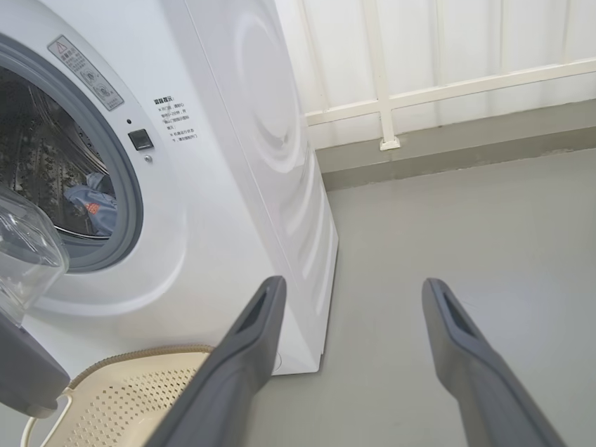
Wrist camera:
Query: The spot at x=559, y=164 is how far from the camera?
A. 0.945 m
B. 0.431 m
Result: A.
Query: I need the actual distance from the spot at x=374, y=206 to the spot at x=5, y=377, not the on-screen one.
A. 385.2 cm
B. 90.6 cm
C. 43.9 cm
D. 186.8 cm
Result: B.
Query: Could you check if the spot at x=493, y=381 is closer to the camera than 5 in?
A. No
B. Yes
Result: B.
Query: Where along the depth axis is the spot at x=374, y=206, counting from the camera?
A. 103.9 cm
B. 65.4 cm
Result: A.
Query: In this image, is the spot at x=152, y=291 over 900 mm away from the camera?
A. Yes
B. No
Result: B.
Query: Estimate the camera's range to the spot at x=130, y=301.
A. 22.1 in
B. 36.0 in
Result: A.
